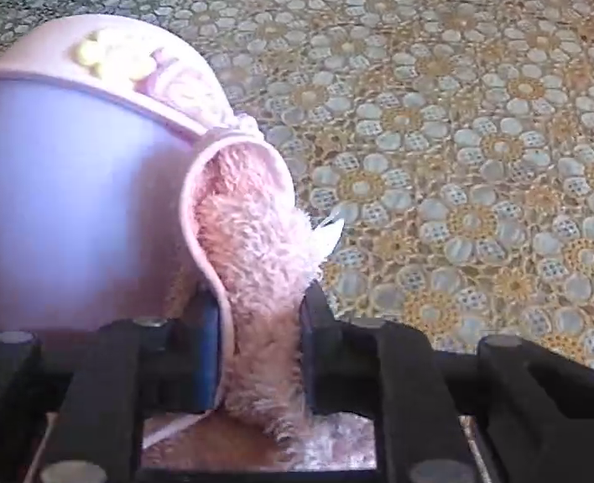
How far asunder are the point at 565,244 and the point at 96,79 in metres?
0.185

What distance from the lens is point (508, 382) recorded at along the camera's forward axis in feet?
0.262

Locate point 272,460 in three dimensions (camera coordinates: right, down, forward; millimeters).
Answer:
(-4, 44, 119)

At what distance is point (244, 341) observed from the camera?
0.120 metres

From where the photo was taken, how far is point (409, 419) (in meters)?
0.072

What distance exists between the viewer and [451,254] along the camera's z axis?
0.240 metres

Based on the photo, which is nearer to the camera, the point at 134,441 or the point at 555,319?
the point at 134,441

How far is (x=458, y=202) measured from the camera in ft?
0.838

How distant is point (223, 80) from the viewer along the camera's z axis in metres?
0.326

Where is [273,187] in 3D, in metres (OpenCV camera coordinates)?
(-0.005, -0.011, 0.132)

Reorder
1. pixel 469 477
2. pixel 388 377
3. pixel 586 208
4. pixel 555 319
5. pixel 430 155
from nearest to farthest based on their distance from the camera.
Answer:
pixel 469 477, pixel 388 377, pixel 555 319, pixel 586 208, pixel 430 155

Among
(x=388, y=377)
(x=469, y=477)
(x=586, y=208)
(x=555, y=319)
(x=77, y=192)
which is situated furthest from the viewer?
(x=586, y=208)

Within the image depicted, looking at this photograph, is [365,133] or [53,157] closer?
[53,157]

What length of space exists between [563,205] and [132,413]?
0.729 ft

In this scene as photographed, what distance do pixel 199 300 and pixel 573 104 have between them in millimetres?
238

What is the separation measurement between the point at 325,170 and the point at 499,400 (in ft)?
0.667

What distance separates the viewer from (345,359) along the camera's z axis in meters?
0.099

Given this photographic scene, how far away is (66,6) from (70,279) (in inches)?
13.05

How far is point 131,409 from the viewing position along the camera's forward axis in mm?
71

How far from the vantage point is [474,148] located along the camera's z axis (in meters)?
0.273

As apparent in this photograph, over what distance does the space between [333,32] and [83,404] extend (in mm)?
308

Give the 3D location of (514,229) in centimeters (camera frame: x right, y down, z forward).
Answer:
(8.8, -0.3, 24.3)

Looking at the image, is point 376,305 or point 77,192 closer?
point 77,192
